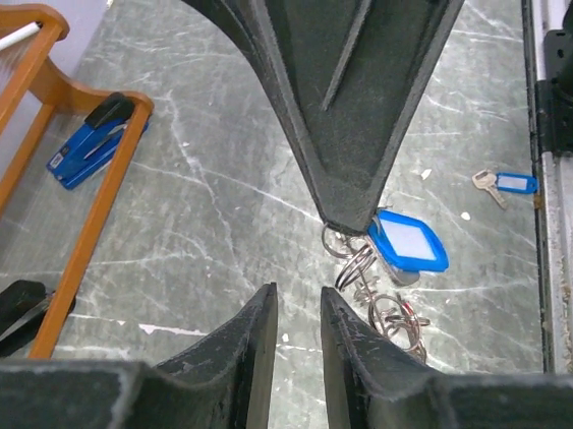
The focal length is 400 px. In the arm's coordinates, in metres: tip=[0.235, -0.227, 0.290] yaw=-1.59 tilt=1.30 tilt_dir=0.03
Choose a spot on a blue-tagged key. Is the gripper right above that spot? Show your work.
Blue-tagged key: pixel (510, 182)
Spot straight below the gripper: (355, 380)
Offset right in the picture ≈ 0.188 m
Offset up in the picture ≈ 0.215 m
Picture right, in the arm's axes = (cos(yaw), sin(yaw)) = (cos(-1.59), sin(-1.59)) = (-0.019, -1.000)
Picture up, in the arm's axes = (-sin(yaw), cos(yaw)) = (1.000, -0.019)
Move = offset right × picture right + offset up × picture up = 0.188 × (-0.019, -1.000) + 0.215 × (1.000, -0.019) = (0.211, -0.192) m
New position = tip + move = (0.235, -0.227) + (0.211, -0.192) = (0.446, -0.419) m
Length of the move = √(0.211² + (-0.192)²) = 0.285 m
Lined up (within 0.02 m)? 0.285 ≥ 0.02, so no
